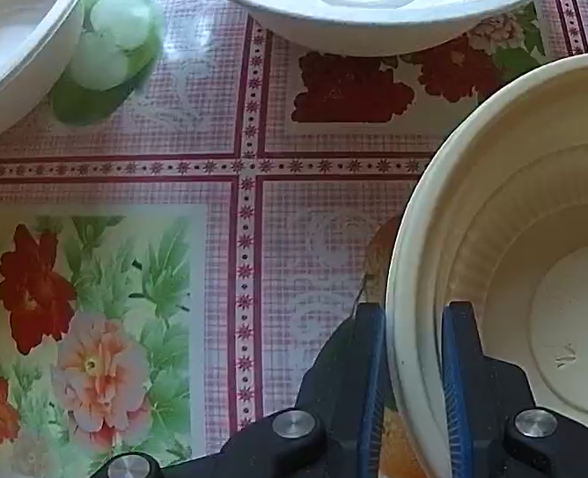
(1) Where along the depth axis is the spot at (358, 278), counting from the camera (metres)? Tell me briefly.
Solution: Maybe 0.165 metres.
(2) How far is the spot at (216, 117) to the spot at (111, 403) (metres)? Tell me briefly.
Solution: 0.101 metres or so.
(3) Estimate, in the real 3D scene, the distance from the spot at (358, 278) to the spot at (191, 227). Measure in metres. Tell me briefly.
Solution: 0.056 metres
(4) i need the depth for the spot at (3, 253)
Measure in metres. Answer in a sentence.
Solution: I'd say 0.178 metres.
(5) Next: depth of the spot at (216, 117) minus depth of the spot at (69, 466). Measure in metres. Answer in a sentence.
Solution: Depth difference is 0.027 metres.
